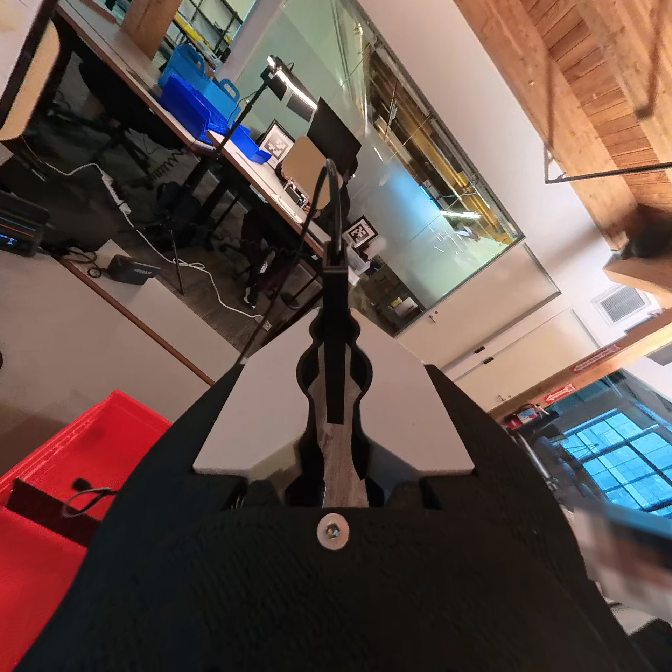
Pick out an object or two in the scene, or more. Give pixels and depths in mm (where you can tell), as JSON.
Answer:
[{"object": "slim black USB hub", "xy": [334, 345], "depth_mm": 134}, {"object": "short black cable", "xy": [87, 494]}, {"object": "red bin", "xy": [54, 491]}]

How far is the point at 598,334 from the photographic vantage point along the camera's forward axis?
3978 mm

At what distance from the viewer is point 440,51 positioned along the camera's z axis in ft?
9.654

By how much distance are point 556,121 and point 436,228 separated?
1520mm

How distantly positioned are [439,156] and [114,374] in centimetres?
407.6

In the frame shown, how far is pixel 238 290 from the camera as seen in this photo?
8.046 ft

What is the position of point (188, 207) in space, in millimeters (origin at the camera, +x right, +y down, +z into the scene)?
(-1090, -950, 2089)

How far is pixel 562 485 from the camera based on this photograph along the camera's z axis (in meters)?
4.033

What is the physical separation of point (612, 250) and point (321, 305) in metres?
3.717

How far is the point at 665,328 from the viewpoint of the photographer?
257.6 centimetres

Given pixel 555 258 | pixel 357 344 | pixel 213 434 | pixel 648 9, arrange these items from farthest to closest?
pixel 555 258 → pixel 648 9 → pixel 357 344 → pixel 213 434

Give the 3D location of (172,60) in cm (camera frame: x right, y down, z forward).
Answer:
(-102.1, -172.0, 176.0)

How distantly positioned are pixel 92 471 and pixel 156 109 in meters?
1.923

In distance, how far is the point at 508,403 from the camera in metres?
3.204

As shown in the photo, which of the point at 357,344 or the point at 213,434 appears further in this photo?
the point at 357,344

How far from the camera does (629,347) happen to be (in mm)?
2692

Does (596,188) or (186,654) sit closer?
(186,654)

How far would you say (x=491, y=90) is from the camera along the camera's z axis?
3024 millimetres
